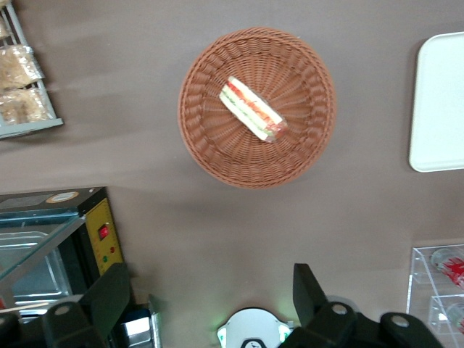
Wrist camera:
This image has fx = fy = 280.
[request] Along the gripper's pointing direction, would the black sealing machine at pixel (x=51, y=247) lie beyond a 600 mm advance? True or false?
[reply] False.
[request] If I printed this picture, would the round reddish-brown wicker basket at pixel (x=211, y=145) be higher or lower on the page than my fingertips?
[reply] Higher.
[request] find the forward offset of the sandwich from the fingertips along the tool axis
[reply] Approximately 339 mm.
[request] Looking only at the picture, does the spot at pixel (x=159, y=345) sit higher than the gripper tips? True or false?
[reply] False.
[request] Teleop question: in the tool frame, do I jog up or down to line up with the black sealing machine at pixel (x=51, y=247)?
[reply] Down.
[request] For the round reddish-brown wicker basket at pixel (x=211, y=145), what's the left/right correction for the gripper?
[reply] Left: 32 mm.
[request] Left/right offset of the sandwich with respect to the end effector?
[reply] Right: 42 mm.
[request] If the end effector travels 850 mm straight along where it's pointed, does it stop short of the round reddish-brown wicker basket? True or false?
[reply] False.
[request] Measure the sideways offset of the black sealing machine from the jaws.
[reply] Left: 278 mm.
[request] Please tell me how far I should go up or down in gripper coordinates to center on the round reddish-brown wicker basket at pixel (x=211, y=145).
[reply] Up: 48 mm.
